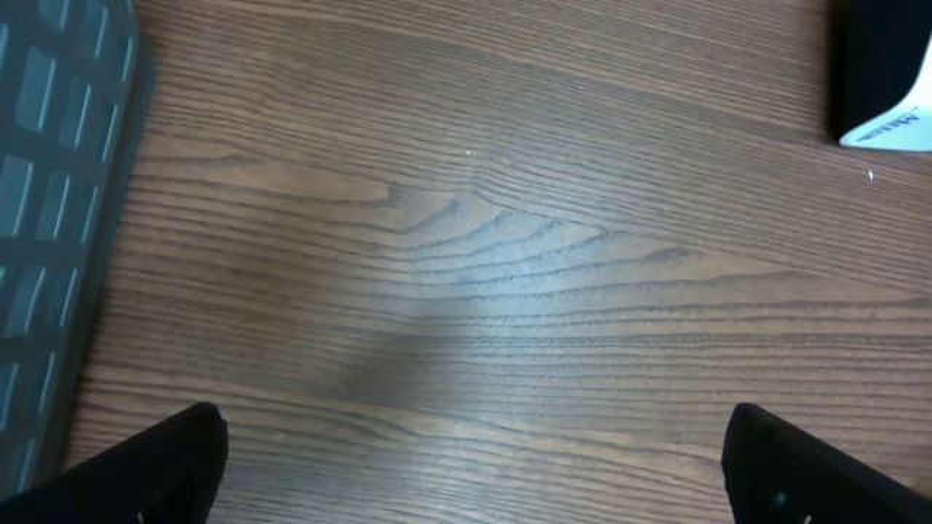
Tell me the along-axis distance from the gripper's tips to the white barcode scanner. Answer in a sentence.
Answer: Along the tool axis, the white barcode scanner sits beyond the tool tip by 0.232 m.
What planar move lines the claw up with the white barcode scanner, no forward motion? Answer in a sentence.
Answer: The end effector points straight at the white barcode scanner after shifting 0.245 m to the right and 0.069 m up.
